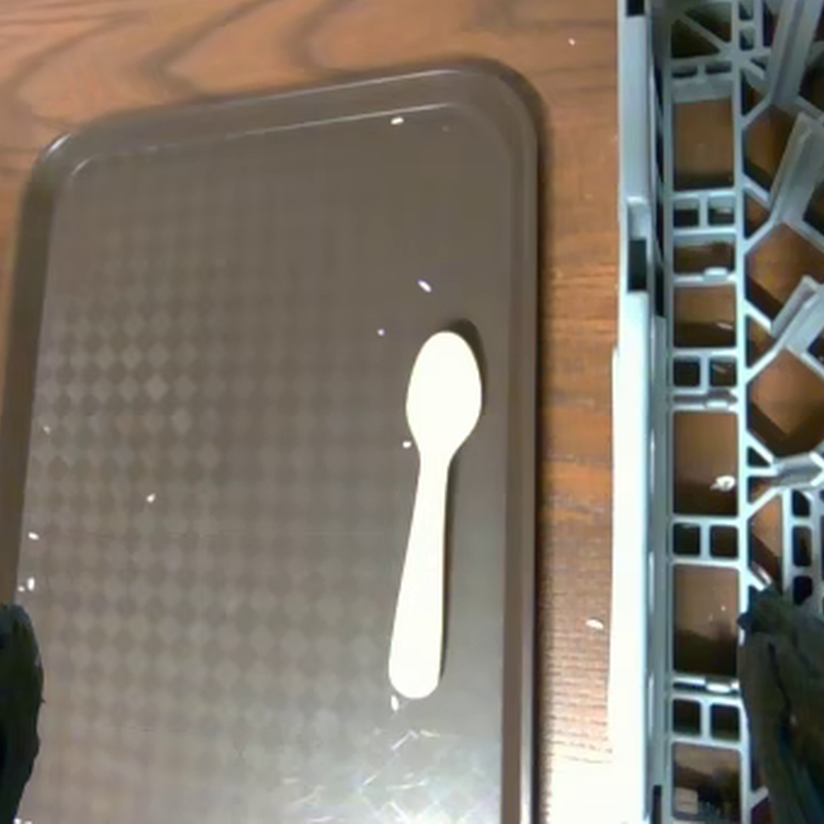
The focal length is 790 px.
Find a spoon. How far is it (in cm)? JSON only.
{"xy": [443, 382], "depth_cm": 35.8}
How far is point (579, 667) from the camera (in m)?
0.328
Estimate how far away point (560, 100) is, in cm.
36.7
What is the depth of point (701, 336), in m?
0.324
